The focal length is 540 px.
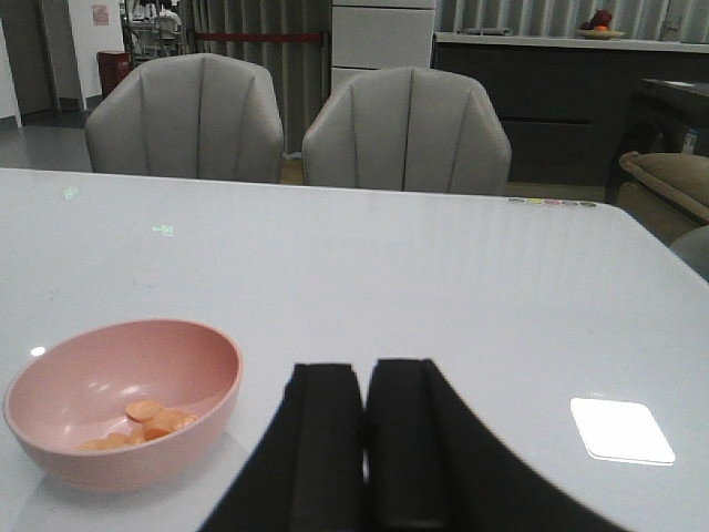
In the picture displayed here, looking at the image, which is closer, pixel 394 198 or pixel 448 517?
pixel 448 517

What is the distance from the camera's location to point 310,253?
0.659 m

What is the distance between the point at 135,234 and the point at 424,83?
0.777 metres

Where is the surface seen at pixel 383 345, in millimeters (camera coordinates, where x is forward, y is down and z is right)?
(478, 80, 22)

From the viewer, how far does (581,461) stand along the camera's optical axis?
35.9cm

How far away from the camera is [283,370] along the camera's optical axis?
1.436 feet

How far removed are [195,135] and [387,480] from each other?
1.322 meters

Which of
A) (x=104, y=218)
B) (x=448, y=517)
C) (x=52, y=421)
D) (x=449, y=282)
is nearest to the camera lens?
(x=448, y=517)

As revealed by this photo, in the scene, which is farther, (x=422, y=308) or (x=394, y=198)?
(x=394, y=198)

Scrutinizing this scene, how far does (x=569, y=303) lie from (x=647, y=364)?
0.109 meters

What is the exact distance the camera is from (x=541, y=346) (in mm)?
485

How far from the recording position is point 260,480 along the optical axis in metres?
0.075

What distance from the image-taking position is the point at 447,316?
0.528 meters

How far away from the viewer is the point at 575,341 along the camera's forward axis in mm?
493

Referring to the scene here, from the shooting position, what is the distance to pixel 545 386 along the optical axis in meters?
0.431

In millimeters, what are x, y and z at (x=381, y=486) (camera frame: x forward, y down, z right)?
(82, 35, 3)

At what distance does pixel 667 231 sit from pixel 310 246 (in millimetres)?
965

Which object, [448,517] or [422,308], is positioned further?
[422,308]

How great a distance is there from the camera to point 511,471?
0.246 feet

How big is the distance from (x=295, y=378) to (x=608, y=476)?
316 millimetres

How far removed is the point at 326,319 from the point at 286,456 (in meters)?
0.436

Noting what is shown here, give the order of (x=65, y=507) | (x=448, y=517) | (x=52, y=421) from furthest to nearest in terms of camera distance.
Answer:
(x=52, y=421) → (x=65, y=507) → (x=448, y=517)

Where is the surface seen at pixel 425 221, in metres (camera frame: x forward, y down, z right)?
(0.773, -0.048, 0.096)
